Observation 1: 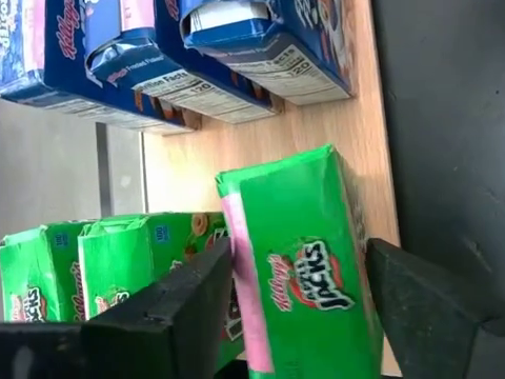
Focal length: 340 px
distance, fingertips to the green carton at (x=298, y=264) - 1.2 cm
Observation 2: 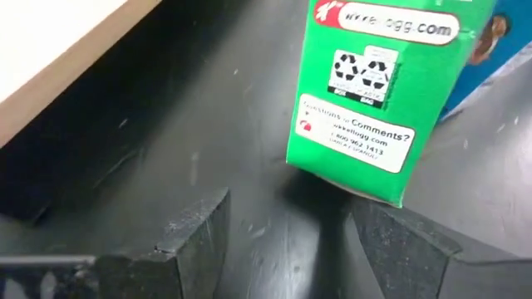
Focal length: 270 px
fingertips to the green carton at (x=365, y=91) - 5.1 cm
